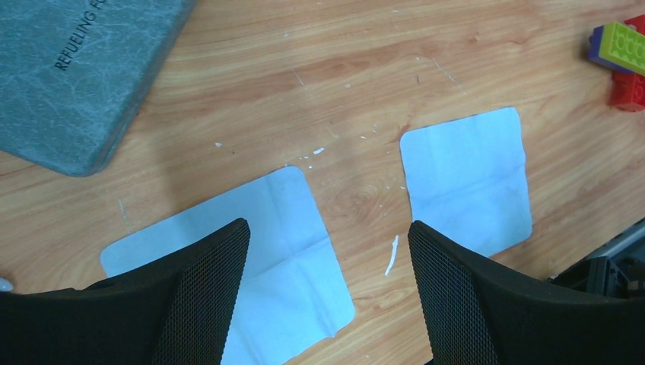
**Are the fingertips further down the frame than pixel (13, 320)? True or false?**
false

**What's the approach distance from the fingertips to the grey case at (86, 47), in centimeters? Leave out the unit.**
6.7

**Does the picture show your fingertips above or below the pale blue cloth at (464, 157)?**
below

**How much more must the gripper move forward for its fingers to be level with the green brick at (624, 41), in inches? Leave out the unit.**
9.5

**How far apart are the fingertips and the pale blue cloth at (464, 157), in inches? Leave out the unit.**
7.7

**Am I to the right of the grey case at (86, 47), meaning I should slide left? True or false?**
true

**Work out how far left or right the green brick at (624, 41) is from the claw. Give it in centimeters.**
right 29.1

